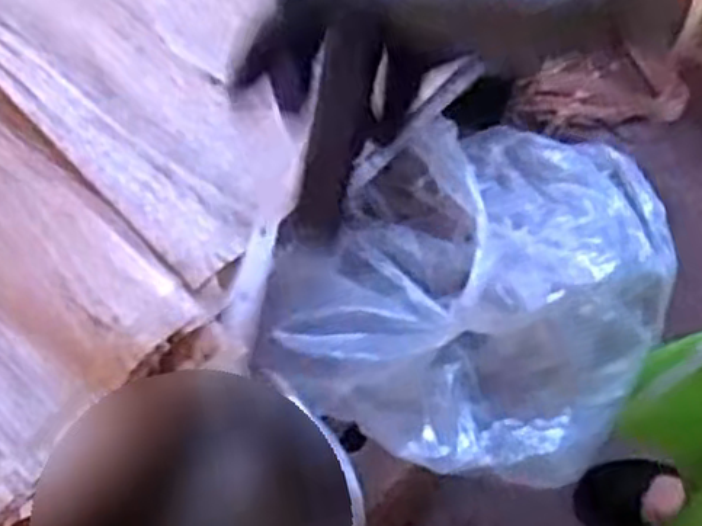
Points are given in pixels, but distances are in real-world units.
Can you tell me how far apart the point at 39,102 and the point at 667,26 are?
331 mm

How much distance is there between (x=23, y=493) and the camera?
18.54 inches

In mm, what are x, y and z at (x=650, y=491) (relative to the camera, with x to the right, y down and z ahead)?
(363, 278, 1211)

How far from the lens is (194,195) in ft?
1.740

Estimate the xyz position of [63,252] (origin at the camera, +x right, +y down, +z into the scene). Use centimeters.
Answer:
(-14.5, -0.5, 50.7)

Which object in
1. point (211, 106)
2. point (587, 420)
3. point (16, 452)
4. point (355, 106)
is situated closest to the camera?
point (355, 106)

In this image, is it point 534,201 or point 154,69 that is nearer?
point 154,69

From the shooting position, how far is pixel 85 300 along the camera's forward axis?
495 millimetres

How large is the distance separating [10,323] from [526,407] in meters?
0.322

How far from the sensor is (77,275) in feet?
1.643

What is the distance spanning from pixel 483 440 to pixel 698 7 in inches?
13.03

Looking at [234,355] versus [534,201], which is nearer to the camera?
[234,355]

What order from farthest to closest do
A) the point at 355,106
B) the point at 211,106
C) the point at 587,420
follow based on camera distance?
the point at 587,420 → the point at 211,106 → the point at 355,106

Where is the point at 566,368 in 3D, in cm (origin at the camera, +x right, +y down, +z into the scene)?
(14.0, 6.9, 65.1)

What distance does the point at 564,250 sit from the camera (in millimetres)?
645

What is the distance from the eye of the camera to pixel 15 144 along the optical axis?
529 mm

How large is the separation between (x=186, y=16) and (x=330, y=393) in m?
0.233

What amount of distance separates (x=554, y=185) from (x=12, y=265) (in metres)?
0.348

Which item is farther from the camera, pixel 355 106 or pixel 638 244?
pixel 638 244

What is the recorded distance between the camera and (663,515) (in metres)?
1.201

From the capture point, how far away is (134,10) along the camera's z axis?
578 millimetres

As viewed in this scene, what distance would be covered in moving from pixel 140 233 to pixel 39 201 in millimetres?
53

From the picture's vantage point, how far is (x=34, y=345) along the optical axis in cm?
49.4
